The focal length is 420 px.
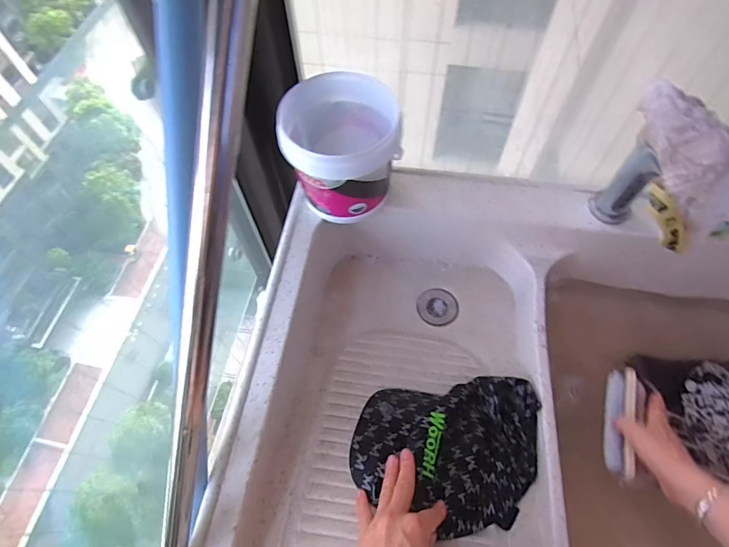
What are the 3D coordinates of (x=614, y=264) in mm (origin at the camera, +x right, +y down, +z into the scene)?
(373, -14, 629)

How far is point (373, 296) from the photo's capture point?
0.665m

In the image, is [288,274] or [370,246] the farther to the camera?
[370,246]

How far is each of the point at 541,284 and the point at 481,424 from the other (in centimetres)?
21.5

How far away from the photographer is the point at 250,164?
0.602m

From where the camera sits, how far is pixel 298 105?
1.776ft

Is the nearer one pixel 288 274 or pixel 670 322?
pixel 288 274

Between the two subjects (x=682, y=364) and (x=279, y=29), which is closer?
(x=279, y=29)

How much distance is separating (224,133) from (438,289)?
46.6 cm

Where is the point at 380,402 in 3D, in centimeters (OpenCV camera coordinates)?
(2.0, 16.1, 52.5)

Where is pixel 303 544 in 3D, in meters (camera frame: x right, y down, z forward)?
(-0.063, 0.283, 0.441)

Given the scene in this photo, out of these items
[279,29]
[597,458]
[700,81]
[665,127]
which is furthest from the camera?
[700,81]

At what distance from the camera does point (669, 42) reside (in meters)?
0.591

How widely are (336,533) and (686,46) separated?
785 millimetres

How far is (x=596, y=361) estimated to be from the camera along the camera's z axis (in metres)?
0.616

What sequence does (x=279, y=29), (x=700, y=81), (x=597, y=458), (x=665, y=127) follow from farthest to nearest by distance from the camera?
(x=700, y=81) > (x=597, y=458) > (x=279, y=29) > (x=665, y=127)

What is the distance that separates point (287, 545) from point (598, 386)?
0.449 meters

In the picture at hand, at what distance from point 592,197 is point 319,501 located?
1.754 ft

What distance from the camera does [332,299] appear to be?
0.656m

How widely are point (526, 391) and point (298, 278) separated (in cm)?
32.8

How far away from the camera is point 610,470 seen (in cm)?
54.2

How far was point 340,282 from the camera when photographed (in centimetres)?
67.2

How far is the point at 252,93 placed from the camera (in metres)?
0.519
